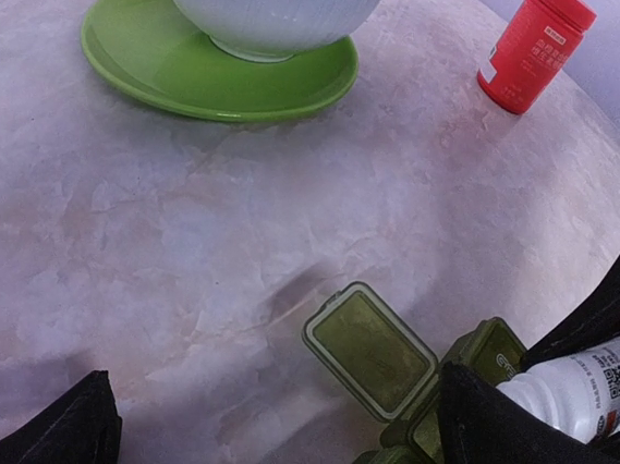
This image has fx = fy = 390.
Which is nearer the fingertip pads, the containers located at 380,355 or the white bottle located at 566,393?

the containers

